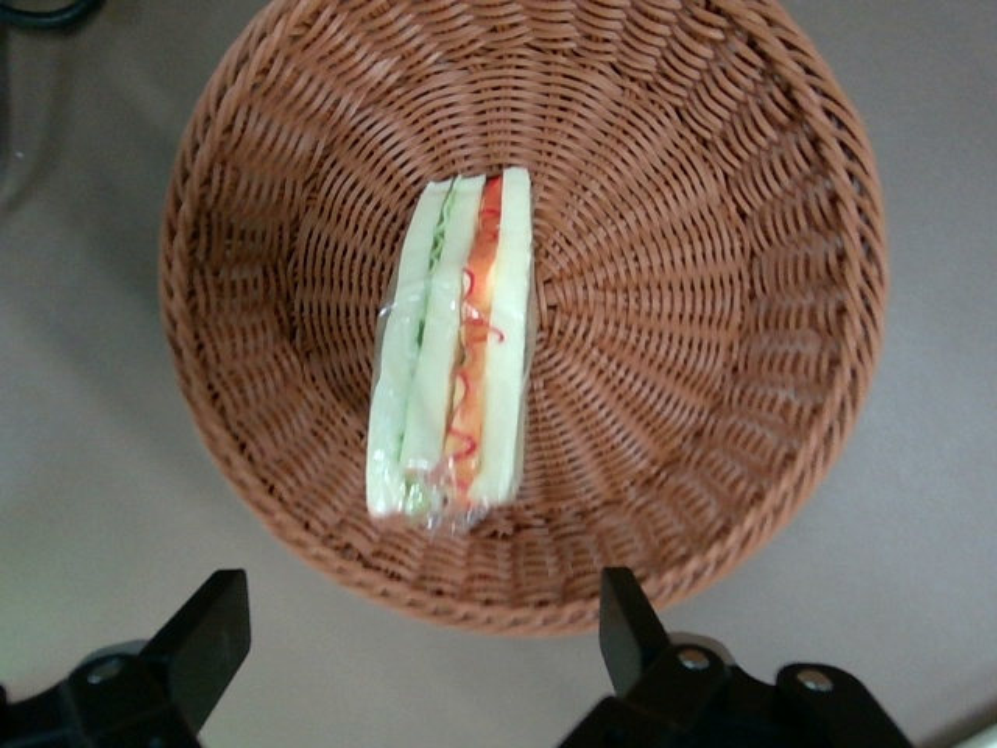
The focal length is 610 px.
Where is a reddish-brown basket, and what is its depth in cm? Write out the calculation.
Position in the image: (748, 281)
Opposite edges: (164, 317), (884, 317)
Apparent size = 884 - 164 = 720 px
True size ≈ 29.2 cm
Distance = focal length × true size / apparent size = 610 × 29.2 / 720 = 24.7 cm
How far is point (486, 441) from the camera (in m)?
0.191
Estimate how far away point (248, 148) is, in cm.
25.1
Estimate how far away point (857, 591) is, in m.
0.313
